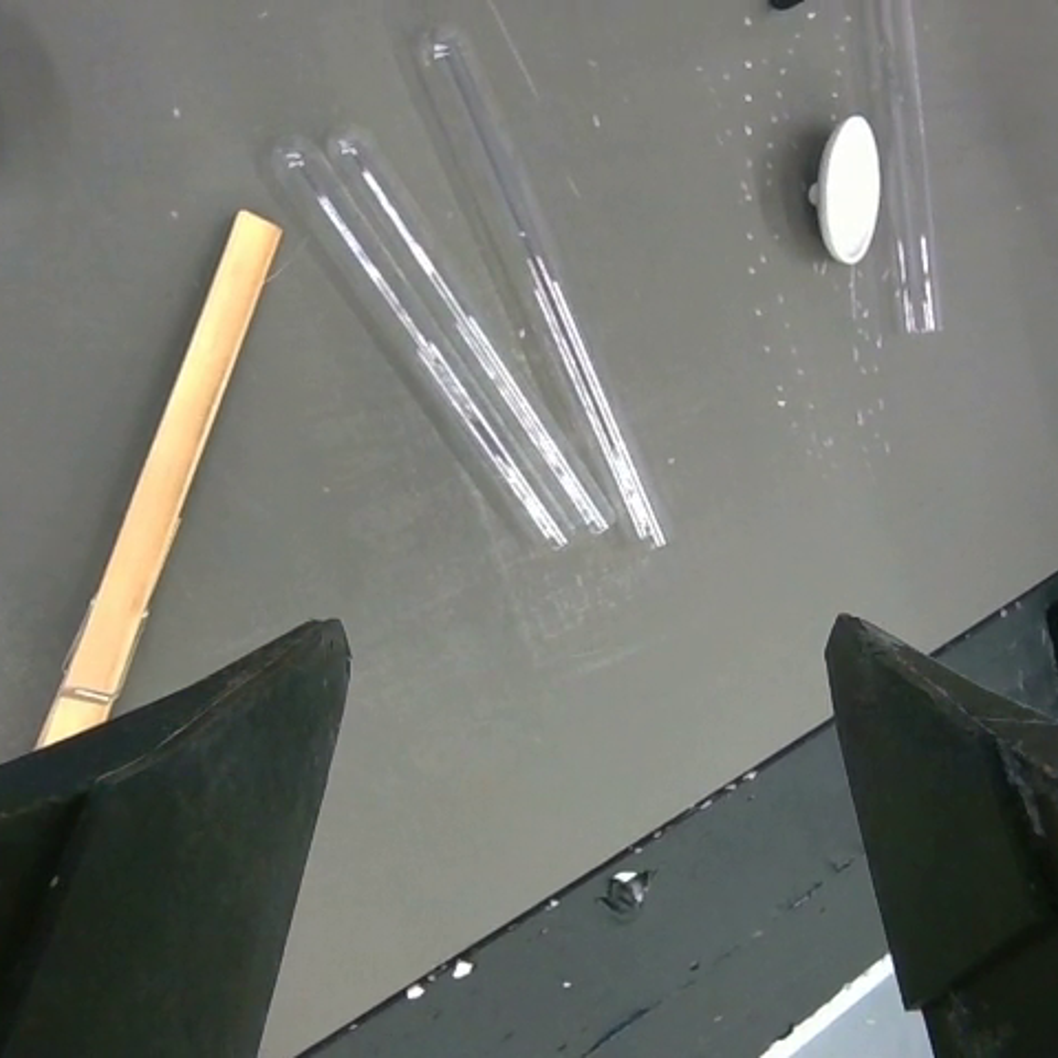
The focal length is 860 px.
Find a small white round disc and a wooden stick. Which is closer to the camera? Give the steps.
Small white round disc: pixel (847, 186), depth ≈ 32.4 cm
Wooden stick: pixel (104, 649), depth ≈ 22.9 cm
Comparison: 22.9 < 32.4
Closer to the camera: wooden stick
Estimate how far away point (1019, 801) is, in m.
0.082
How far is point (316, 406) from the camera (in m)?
0.262
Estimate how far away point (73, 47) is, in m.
0.226
